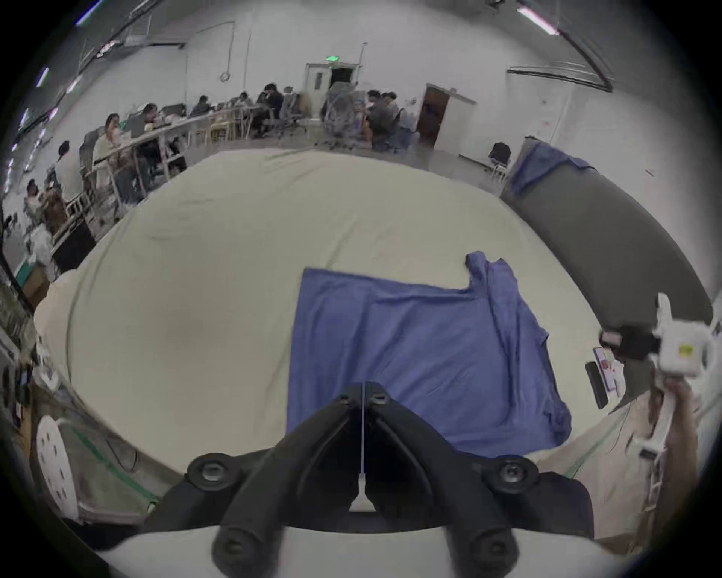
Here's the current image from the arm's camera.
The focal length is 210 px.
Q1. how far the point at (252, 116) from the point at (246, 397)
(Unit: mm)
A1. That's roughly 5249 mm.

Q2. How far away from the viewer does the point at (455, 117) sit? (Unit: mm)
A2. The camera is 4917 mm from the point at (455, 117).

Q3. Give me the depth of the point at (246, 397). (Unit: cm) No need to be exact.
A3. The camera is 26 cm from the point at (246, 397).

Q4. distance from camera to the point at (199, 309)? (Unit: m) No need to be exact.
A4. About 0.33 m from the camera.

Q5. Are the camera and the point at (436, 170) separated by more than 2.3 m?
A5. yes

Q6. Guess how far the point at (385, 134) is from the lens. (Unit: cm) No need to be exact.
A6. That's 348 cm.

